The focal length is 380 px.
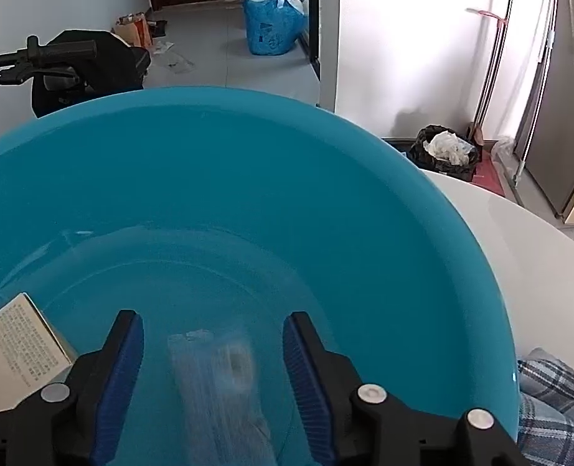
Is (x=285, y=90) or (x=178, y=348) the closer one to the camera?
(x=178, y=348)

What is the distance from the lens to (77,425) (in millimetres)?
64

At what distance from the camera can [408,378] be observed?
15.0cm

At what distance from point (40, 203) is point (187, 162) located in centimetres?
11.0

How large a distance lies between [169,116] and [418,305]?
0.18m

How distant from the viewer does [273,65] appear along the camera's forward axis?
224.2 centimetres

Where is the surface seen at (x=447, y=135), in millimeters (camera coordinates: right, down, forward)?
(573, -328, 1229)

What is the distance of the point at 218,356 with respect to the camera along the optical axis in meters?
0.20

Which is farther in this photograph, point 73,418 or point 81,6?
point 81,6

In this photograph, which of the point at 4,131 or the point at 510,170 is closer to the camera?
the point at 4,131

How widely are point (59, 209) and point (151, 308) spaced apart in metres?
0.10

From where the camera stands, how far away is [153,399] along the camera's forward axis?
0.20m

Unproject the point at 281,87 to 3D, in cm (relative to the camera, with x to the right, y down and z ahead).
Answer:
(-1.2, -80.6, 203.0)

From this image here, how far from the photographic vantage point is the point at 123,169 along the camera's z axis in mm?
241

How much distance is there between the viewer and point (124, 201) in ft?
0.82

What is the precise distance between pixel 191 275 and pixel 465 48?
4.913 ft

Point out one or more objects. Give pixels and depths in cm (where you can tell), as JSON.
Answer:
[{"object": "large blue basin", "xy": [211, 154], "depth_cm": 23.6}, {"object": "small white box", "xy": [11, 348], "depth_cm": 14.8}, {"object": "clear plastic packet", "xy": [229, 422]}]

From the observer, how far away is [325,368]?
3.52 inches
